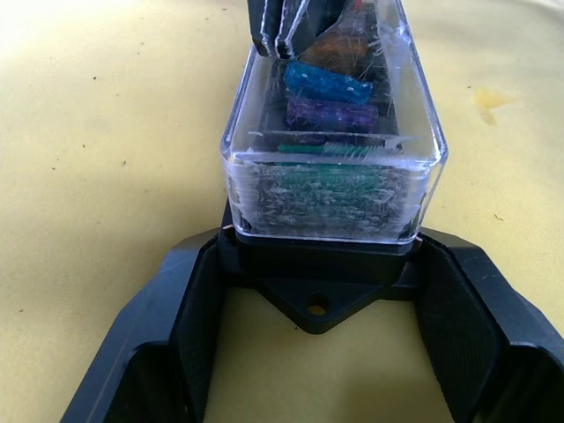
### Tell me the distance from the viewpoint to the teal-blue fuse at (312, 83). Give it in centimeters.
7.7 centimeters.

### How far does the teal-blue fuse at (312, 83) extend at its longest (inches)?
0.7 inches.

